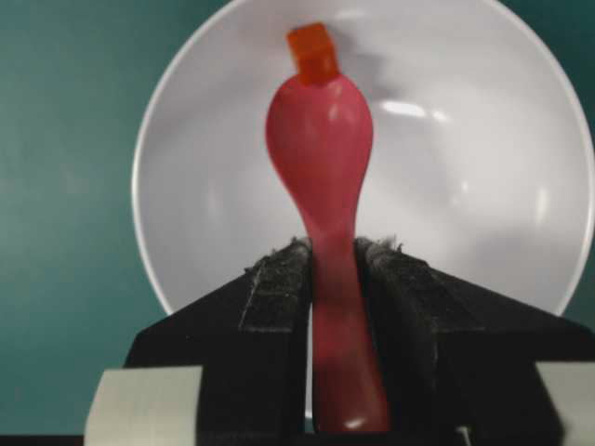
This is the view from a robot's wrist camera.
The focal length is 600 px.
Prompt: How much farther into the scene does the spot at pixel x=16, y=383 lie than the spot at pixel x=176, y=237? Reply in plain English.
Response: 7.5cm behind.

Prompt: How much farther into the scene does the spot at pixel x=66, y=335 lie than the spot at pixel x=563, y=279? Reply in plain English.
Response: 9.9cm behind.

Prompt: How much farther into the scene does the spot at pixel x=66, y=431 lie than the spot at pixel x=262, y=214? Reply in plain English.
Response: 4.6cm behind.

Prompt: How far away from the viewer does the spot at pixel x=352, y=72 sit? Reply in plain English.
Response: 24.0cm, roughly.

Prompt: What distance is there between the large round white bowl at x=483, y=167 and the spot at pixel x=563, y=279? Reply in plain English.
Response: Around 5.7cm.

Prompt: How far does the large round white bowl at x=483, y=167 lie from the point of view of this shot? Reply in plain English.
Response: 23.3cm, roughly.

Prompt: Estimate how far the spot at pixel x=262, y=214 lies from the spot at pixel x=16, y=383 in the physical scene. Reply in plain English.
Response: Around 15.8cm.

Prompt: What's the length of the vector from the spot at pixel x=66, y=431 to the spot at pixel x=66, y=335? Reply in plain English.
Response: About 4.8cm apart.

